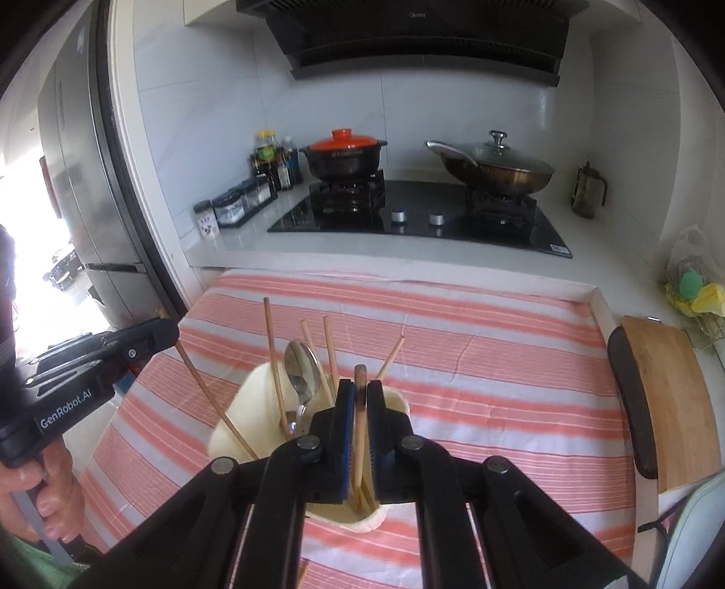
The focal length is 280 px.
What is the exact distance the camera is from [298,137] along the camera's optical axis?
92.6cm

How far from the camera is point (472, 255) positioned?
515mm

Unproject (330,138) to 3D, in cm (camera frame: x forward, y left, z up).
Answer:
(68.2, 7.9, 49.8)

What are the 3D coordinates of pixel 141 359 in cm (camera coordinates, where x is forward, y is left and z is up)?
(12.6, 12.7, -2.8)

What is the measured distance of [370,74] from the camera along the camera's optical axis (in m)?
0.70

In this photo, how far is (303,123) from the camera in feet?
2.90

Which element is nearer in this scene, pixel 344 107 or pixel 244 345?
pixel 244 345

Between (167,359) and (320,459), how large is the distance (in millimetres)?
524

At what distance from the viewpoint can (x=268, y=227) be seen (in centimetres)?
70.6

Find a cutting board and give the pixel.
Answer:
(671, 398)

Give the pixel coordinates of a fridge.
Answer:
(82, 181)

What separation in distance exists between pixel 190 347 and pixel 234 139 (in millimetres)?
747

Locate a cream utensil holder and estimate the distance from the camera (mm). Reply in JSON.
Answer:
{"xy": [244, 421], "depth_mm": 250}

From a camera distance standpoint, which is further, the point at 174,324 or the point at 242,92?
the point at 242,92

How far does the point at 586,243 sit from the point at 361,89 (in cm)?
87.6

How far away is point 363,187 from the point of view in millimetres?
717

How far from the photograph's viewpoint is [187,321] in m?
0.53

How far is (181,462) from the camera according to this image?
0.984 feet

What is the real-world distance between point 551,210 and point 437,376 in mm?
735

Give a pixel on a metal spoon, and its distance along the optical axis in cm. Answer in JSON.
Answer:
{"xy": [302, 371], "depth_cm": 24.2}

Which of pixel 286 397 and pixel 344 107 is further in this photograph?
pixel 344 107
